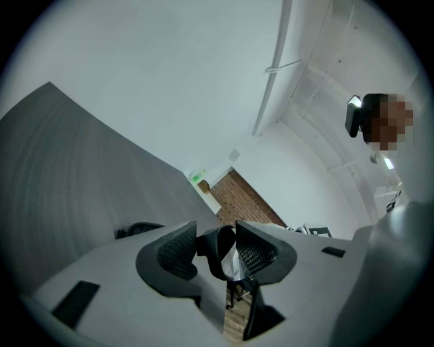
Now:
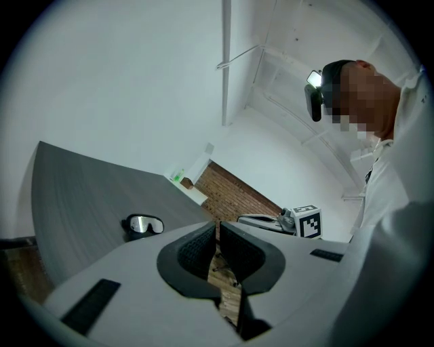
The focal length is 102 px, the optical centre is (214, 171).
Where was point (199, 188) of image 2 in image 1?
[214, 194]
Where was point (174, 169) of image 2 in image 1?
[195, 168]
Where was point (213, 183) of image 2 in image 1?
[229, 192]
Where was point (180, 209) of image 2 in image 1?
[198, 217]
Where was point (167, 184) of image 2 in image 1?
[184, 181]
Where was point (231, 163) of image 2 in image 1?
[253, 176]
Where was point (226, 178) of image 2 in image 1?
[244, 190]
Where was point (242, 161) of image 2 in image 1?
[265, 176]
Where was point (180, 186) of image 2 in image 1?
[197, 188]
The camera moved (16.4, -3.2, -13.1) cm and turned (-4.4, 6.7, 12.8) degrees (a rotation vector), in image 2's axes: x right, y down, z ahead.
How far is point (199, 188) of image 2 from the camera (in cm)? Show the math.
Same point in image 1: (214, 194)
Lens distortion: small
Without the rotation = (214, 194) rotated by (4.4, -6.7, -12.8) degrees = (206, 187)
Disparity in x = 206 − 199 = 7 px, too small to triangulate
Depth ≈ 228.1 cm
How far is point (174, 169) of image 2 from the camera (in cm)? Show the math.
Same point in image 1: (195, 168)
Lens distortion: small
Without the rotation = (195, 168) rotated by (4.4, -6.7, -12.8) degrees = (181, 166)
Disparity in x = 181 − 174 = 7 px, too small to triangulate
Depth ≈ 148.8 cm
